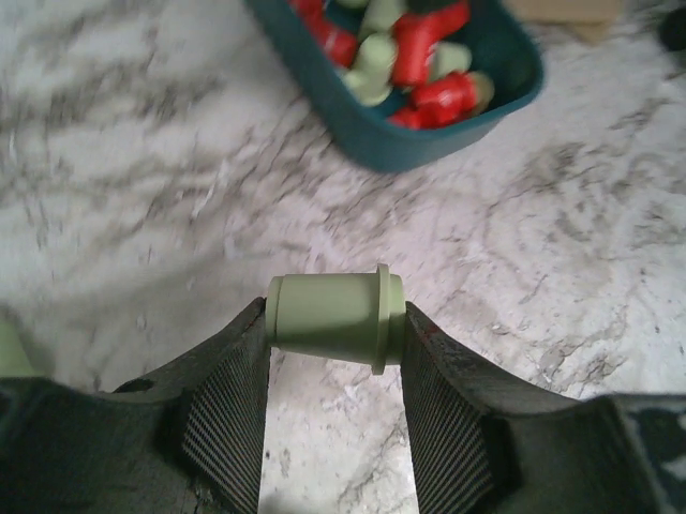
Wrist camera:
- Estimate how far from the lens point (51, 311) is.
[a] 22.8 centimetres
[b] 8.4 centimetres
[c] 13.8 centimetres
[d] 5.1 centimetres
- a
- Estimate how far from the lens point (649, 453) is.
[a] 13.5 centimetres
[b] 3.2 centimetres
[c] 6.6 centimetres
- b
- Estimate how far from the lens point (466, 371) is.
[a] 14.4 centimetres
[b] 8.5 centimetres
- b
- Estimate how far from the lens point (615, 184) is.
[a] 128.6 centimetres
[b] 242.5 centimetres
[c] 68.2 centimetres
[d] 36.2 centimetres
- d
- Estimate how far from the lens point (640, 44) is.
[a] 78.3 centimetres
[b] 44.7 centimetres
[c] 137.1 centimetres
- b
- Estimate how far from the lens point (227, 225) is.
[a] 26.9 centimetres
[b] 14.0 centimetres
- a
